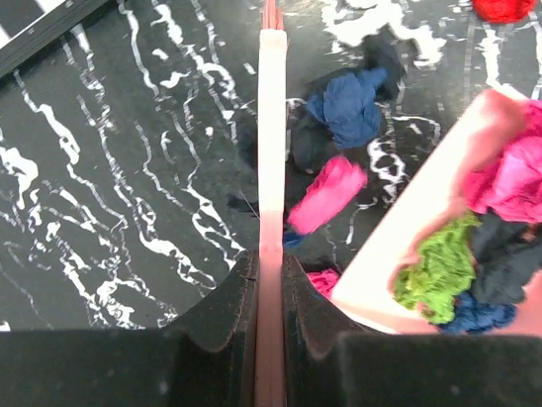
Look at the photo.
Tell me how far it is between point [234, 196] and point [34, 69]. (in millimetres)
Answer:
189
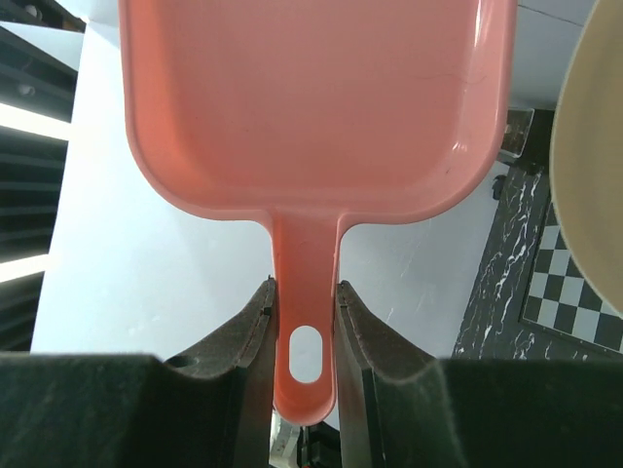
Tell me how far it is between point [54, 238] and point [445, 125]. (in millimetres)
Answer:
982
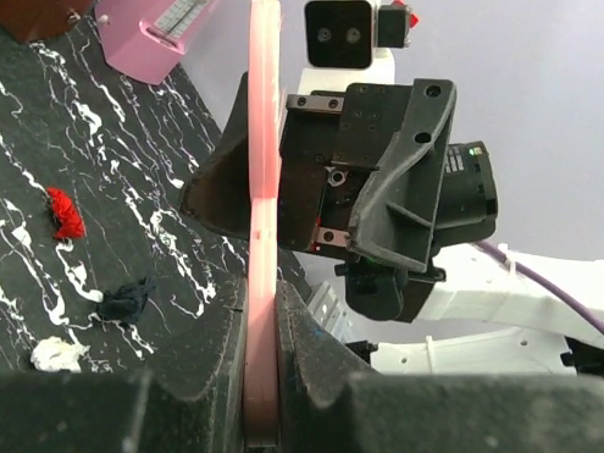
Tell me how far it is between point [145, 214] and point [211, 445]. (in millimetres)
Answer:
520
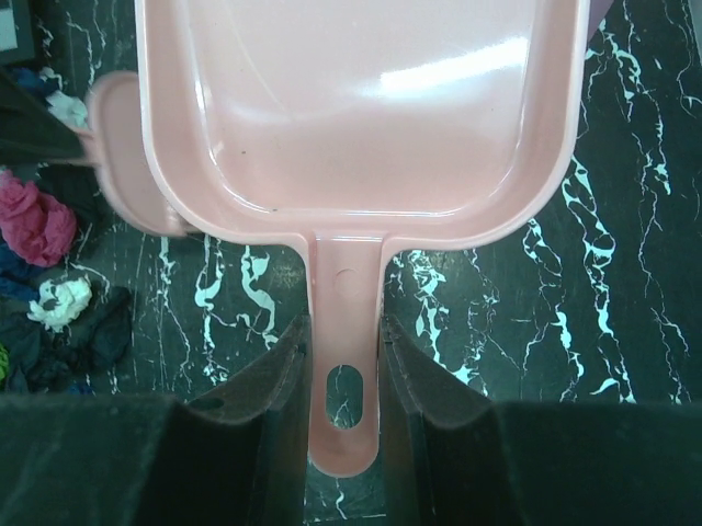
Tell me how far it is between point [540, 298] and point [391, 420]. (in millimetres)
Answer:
288
